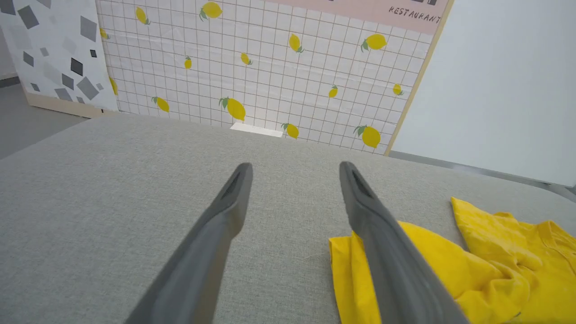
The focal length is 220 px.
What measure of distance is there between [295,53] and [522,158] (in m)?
1.306

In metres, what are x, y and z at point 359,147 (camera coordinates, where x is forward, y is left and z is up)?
(0.972, -0.316, 0.026)

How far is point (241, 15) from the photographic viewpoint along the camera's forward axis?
778 millimetres

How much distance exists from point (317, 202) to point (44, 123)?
1.413m

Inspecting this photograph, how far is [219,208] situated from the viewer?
8.2 cm

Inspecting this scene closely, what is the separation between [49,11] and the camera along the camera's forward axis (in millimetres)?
833

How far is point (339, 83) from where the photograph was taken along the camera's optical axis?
857mm

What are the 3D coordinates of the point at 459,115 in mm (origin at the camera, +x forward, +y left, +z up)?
(1046, -829, 183)

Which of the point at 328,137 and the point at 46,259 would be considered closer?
the point at 46,259

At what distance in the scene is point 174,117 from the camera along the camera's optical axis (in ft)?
3.297

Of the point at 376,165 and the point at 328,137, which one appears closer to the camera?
the point at 376,165

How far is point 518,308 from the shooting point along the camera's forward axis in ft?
0.510

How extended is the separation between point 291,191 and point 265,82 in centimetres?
68.6

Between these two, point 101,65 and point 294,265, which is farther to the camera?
point 101,65

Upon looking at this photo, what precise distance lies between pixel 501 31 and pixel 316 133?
2.801 ft

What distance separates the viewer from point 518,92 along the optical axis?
95.7cm

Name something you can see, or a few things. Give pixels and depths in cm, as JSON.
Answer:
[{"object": "lemon-patterned tiled panel", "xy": [270, 67], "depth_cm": 85.8}, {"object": "shirt", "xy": [473, 265], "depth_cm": 17.5}]

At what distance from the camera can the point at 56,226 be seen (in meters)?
0.206
